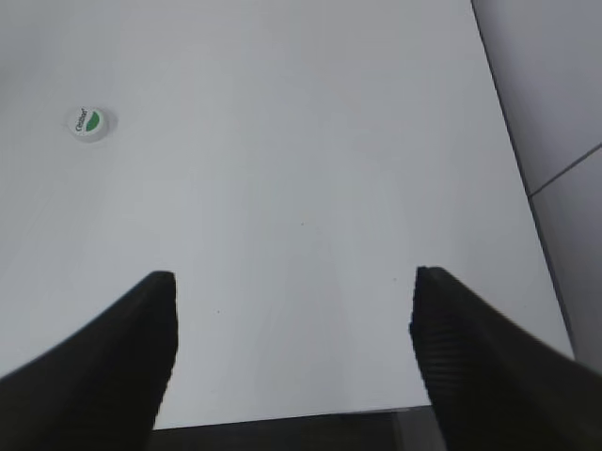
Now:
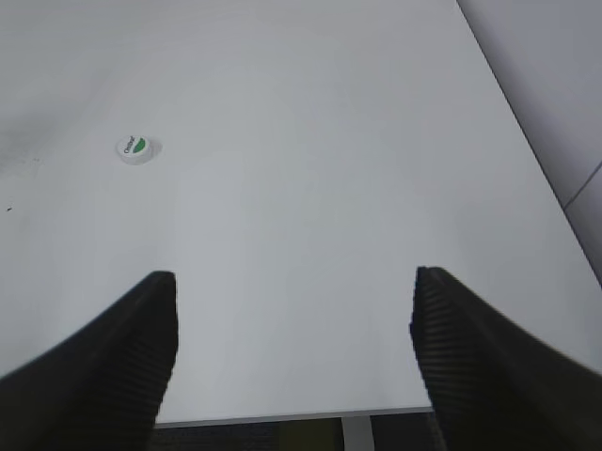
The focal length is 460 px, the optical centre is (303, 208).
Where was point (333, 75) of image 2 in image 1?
[310, 32]
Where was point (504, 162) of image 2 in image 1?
[481, 149]
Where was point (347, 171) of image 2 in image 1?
[321, 157]
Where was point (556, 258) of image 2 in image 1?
[518, 260]
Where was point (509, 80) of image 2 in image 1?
[497, 43]
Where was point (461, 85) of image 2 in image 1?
[447, 52]
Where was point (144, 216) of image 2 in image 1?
[103, 208]
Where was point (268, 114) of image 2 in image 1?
[237, 81]
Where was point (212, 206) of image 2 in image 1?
[176, 197]
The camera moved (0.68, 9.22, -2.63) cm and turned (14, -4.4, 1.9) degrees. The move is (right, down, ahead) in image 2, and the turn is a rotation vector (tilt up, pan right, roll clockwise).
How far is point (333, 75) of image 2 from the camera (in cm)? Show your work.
In image 1: (310, 32)
Lens distortion: small
Without the rotation = (310, 32) rotated by (-14, 4.4, -1.9) degrees = (340, 151)
Disparity in y = 151 - 75 = 76 px
Pixels from centre = 151 - 208 = -57 px
Depth = (focal length · move down - pixels from centre · move ahead) / disparity = (460 · 9.22 - (-57) · (-2.63)) / 76 = (4241.2 - 149.91) / 76 = 4091.29 / 76 = 53.8 cm
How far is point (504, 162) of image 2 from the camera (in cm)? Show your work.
In image 1: (481, 149)
Lens distortion: small
Without the rotation = (481, 149) rotated by (-14, 4.4, -1.9) degrees = (522, 255)
Disparity in y = 255 - 162 = 93 px
Pixels from centre = 255 - 208 = 47 px
Depth = (focal length · move down - pixels from centre · move ahead) / disparity = (460 · 9.22 - 47 · (-2.63)) / 93 = (4241.2 - (-123.61)) / 93 = 4364.81 / 93 = 46.9 cm
